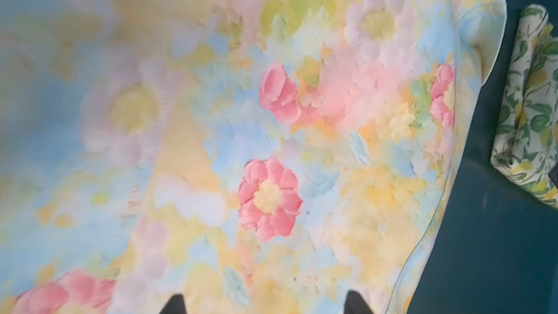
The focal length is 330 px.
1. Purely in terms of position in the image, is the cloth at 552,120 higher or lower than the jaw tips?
higher
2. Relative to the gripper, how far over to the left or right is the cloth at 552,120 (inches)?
12.7 in right
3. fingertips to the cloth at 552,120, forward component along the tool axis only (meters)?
0.261 m
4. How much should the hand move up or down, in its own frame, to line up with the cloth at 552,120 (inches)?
3.5 in down
